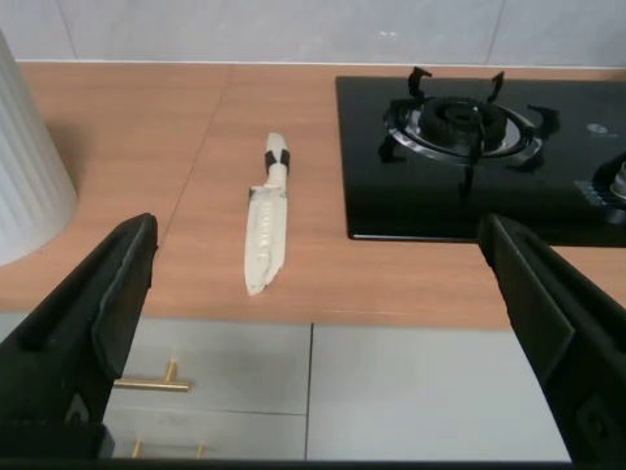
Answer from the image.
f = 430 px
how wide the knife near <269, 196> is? 4.2 cm.
